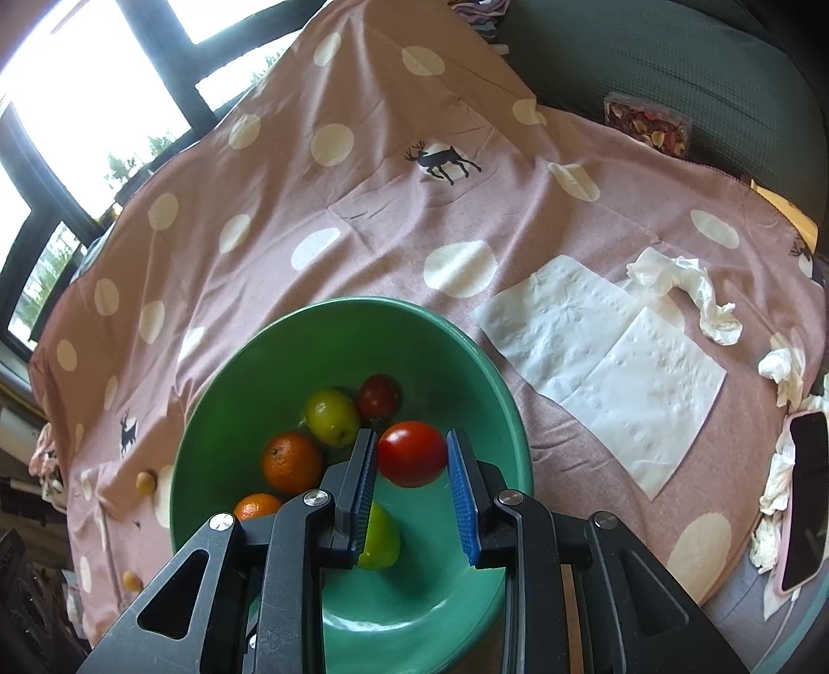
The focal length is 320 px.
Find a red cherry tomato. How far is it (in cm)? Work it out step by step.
Position in the image: (413, 448)
Endpoints: (412, 421), (412, 487)
Apparent size = 487 - 421 = 66 px
Actual size ≈ 2.5 cm
Depth = focal length × actual size / apparent size = 320 × 2.5 / 66 = 12.1 cm
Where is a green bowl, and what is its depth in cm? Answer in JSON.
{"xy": [413, 616], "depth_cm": 13.2}
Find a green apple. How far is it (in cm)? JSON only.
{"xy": [381, 553], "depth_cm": 14.2}
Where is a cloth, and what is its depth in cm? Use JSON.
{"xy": [324, 188], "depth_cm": 39.3}
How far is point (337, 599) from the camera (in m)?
0.151
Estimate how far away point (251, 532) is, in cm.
6.6
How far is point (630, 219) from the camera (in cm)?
25.1
